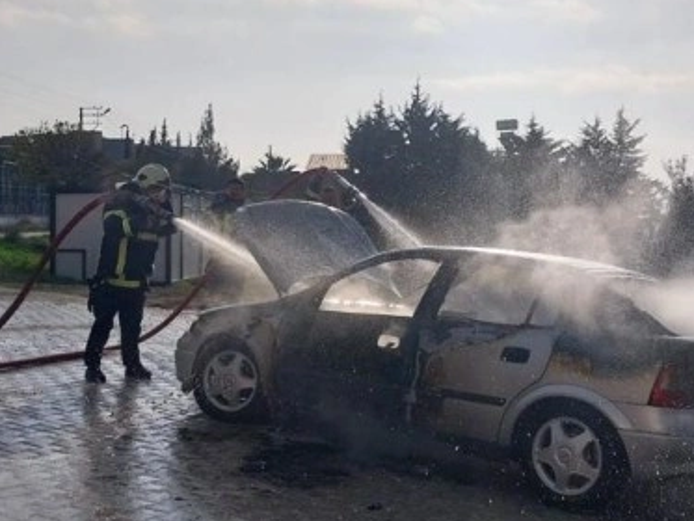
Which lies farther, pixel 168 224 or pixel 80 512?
pixel 168 224

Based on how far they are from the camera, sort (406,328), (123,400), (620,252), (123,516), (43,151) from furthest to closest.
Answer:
(43,151) → (620,252) → (123,400) → (406,328) → (123,516)

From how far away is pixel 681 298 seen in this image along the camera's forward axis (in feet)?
22.7

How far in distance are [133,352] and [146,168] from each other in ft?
5.82

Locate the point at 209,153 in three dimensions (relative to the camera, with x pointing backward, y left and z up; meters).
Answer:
(-78.22, 10.22, 7.97)

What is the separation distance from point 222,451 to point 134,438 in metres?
0.73

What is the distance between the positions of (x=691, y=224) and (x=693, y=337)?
17549mm

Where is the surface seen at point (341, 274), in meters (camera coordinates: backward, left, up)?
(-7.51, 0.04, -0.10)

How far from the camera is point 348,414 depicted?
720 cm

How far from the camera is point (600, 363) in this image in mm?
6136

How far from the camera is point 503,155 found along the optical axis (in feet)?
96.9

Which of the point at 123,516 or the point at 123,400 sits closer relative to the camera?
the point at 123,516

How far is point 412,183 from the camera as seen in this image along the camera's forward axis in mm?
27741

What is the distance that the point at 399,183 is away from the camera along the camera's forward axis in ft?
91.2

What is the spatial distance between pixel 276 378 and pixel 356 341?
78 centimetres

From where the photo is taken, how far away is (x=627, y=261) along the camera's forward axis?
1900 cm

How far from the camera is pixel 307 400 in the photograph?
741cm

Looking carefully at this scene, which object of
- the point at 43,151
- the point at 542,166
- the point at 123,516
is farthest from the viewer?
the point at 43,151

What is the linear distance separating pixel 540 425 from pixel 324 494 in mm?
1369

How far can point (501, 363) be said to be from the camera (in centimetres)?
649

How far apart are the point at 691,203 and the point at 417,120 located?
9.77 m

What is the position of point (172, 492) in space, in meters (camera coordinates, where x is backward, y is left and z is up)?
(-6.10, 1.01, -1.34)

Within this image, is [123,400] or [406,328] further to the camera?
[123,400]
